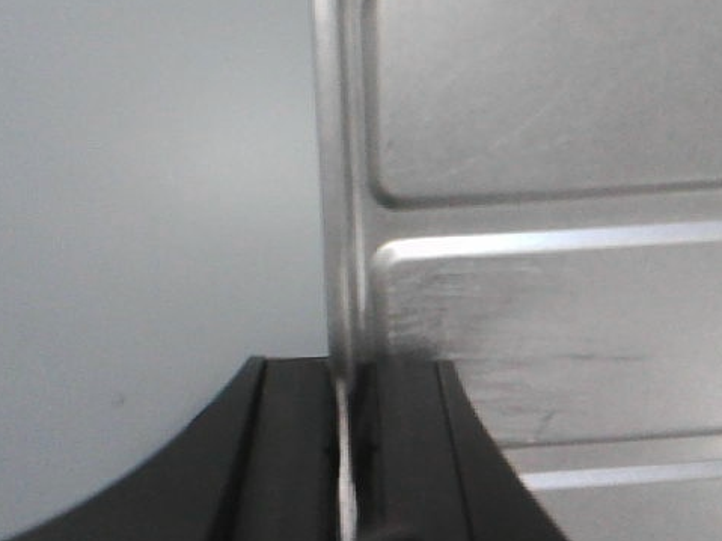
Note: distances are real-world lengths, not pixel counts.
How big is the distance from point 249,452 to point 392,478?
0.02m

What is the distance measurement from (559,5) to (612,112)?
0.02 m

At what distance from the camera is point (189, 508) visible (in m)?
0.07

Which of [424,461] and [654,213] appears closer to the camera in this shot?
[424,461]

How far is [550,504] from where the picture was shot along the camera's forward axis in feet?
0.47

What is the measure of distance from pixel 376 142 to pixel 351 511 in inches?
2.25

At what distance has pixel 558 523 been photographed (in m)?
0.14

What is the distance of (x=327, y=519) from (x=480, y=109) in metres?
0.07

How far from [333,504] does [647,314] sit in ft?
0.23

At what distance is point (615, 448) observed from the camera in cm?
14.0

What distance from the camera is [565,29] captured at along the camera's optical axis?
0.12 m

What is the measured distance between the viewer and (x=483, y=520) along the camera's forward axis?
0.08m

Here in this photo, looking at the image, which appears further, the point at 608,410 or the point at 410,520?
the point at 608,410

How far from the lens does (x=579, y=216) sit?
128mm

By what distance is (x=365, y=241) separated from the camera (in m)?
0.12

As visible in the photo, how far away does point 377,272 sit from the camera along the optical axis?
4.96 inches

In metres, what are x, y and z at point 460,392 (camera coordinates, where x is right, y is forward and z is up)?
(0.014, 0.108, -0.017)

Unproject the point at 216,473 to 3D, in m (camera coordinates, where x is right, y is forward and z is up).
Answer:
(-0.016, 0.081, -0.022)

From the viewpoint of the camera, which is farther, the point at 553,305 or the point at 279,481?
the point at 553,305

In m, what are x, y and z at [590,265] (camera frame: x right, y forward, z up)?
(0.040, 0.131, 0.001)

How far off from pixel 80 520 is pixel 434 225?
0.07 m
